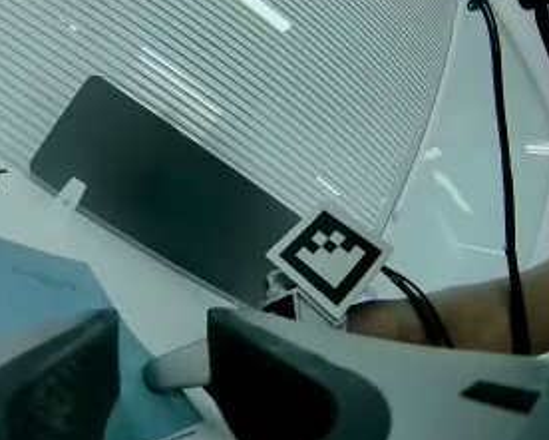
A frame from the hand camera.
Comparing the notebook at pixel 22,281 with the dark panel at pixel 162,182, the nearer to the camera is the notebook.
The point at 50,124 has a depth from the camera of 47.1 cm.
Seen from the camera, the point at 365,26 lies at a depth of 80.9 cm.
Measured from the camera, the point at 235,249 is 66.1 cm away.
